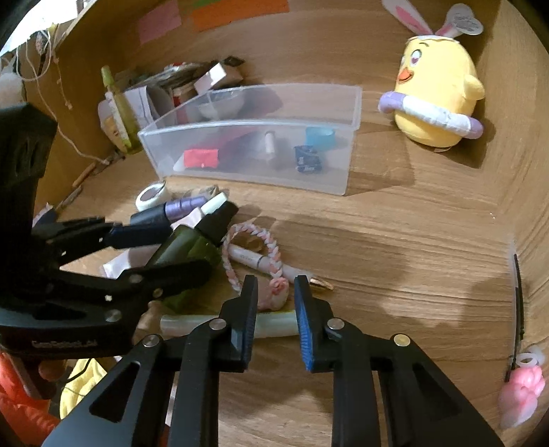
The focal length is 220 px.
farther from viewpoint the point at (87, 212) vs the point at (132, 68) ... the point at (132, 68)
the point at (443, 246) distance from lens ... 6 inches
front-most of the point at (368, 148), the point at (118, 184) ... the point at (368, 148)
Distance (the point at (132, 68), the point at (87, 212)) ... 17 inches
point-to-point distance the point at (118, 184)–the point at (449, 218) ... 19 inches
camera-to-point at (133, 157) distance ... 15 inches
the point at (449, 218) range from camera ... 6 inches
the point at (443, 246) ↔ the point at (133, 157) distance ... 21 inches
